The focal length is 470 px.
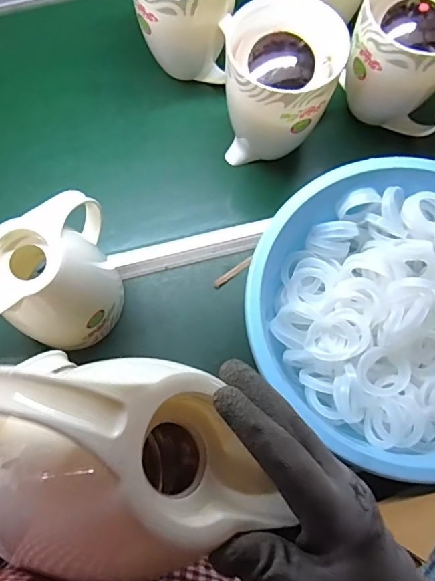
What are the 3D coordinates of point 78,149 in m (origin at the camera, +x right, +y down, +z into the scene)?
(-0.228, -0.229, 0.771)

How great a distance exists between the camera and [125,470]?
0.217 meters

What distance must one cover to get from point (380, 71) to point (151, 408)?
591mm

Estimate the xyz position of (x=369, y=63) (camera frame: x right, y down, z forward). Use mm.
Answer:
(203, -302, 642)

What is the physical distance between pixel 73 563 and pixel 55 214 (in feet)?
1.163

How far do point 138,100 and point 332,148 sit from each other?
0.339 metres

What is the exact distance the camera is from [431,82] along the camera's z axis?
0.651 meters

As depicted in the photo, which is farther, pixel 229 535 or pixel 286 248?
pixel 286 248

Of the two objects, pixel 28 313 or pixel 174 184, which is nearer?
pixel 28 313

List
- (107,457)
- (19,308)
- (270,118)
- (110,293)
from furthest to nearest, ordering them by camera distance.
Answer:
1. (270,118)
2. (110,293)
3. (19,308)
4. (107,457)

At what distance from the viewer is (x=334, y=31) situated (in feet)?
2.003

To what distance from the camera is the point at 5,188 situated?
2.444ft

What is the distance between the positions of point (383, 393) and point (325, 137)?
0.457 metres

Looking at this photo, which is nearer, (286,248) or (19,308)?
(19,308)

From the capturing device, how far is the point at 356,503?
0.245 meters

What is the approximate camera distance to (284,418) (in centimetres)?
26.2

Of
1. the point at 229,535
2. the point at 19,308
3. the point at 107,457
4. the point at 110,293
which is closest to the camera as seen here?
the point at 107,457

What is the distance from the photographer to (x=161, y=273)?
27.54 inches

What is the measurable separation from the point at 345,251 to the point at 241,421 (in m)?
0.439

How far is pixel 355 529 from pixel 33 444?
0.196m

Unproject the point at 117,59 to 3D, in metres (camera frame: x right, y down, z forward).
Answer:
(-0.173, -0.398, 0.821)

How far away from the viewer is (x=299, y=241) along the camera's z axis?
0.632m

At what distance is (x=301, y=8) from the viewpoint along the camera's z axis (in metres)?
0.608
